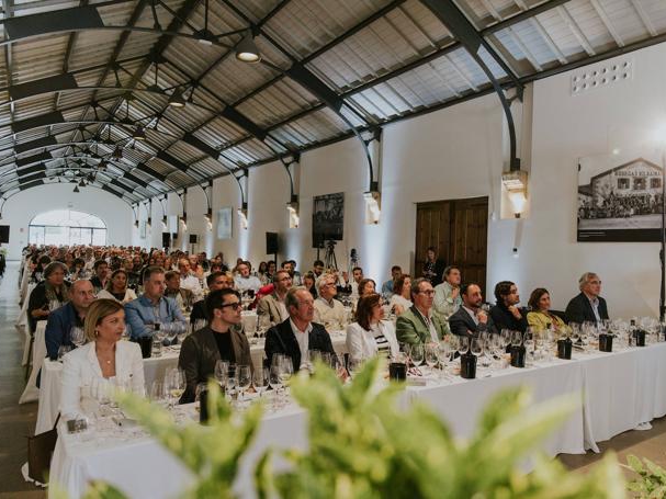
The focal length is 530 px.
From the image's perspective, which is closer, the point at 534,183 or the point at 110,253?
the point at 534,183

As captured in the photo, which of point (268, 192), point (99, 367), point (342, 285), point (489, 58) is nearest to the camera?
point (99, 367)

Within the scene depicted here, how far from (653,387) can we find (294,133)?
38.4ft

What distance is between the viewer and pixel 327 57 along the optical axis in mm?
10890

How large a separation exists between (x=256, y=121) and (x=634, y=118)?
1059cm

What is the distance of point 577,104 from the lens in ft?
26.4

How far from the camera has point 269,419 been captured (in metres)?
2.70

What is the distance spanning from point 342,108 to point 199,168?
12.2m

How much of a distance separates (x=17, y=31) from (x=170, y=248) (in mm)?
21863

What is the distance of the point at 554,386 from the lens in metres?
4.19

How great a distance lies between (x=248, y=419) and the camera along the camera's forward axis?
1.64 ft

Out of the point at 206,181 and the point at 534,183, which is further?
the point at 206,181

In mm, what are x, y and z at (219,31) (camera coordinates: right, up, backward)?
(-2493, 4814, -11703)

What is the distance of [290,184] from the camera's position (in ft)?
54.0

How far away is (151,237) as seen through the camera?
3403 centimetres

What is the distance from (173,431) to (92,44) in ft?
43.0

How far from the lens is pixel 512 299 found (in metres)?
5.59

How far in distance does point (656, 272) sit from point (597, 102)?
260cm

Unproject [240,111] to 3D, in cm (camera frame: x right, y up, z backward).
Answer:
(-267, 401, -1538)

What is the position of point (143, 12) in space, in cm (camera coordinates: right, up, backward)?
(-391, 488, -1093)

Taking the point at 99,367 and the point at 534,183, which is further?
the point at 534,183

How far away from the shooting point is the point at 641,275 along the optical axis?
285 inches

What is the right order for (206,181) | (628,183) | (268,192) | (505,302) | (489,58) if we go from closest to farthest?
1. (505,302)
2. (628,183)
3. (489,58)
4. (268,192)
5. (206,181)
